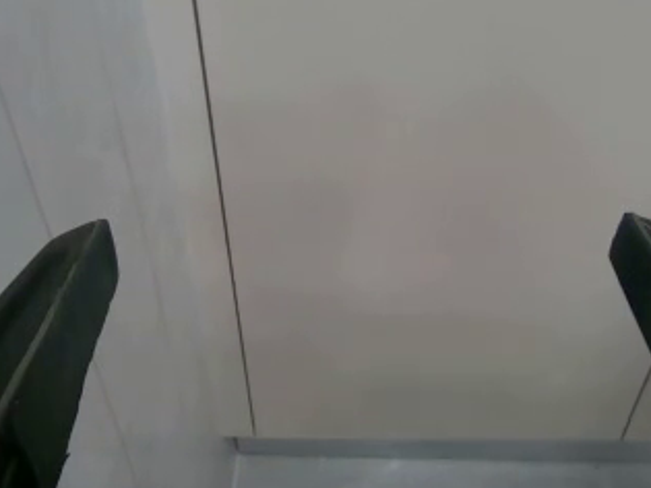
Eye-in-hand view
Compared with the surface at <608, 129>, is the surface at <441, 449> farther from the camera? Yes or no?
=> Yes.
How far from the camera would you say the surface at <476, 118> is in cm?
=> 57.1 centimetres.
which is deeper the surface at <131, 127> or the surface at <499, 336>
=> The surface at <499, 336>.
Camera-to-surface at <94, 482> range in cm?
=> 37.0 centimetres.
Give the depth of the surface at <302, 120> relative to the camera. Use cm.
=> 57.1 centimetres.
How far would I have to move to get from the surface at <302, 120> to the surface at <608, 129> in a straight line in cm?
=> 25.9 centimetres.
